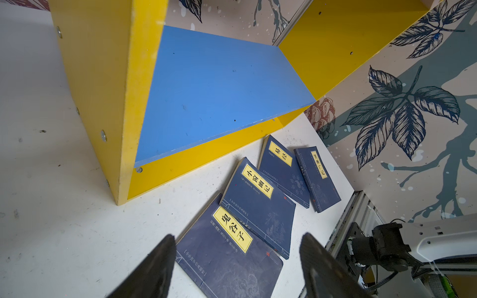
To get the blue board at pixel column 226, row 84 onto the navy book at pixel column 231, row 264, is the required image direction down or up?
Down.
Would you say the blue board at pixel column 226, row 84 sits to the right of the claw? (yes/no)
No.
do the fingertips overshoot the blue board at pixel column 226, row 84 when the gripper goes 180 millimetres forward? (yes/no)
No.
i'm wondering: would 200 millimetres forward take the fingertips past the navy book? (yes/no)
Yes.
